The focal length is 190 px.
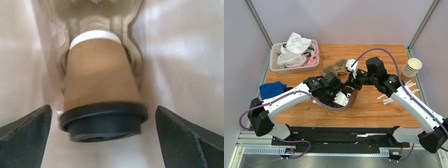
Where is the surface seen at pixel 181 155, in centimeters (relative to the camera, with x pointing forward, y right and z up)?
(10.1, 3.6, -3.8)

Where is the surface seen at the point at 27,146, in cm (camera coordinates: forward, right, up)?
(10.2, -4.6, -3.4)

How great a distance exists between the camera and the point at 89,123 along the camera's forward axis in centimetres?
11.9

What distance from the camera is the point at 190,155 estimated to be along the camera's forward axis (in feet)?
0.30

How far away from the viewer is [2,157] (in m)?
0.08

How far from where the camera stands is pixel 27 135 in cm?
10.1

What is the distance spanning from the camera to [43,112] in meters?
0.13

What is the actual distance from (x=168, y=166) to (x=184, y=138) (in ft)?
0.11

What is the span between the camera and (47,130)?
13.7cm

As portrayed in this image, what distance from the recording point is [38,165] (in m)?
0.12

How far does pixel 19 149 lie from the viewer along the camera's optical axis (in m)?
0.09

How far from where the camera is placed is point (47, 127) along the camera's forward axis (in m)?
0.14

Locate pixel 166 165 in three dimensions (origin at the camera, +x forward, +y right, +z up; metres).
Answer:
(0.124, 0.035, -0.053)
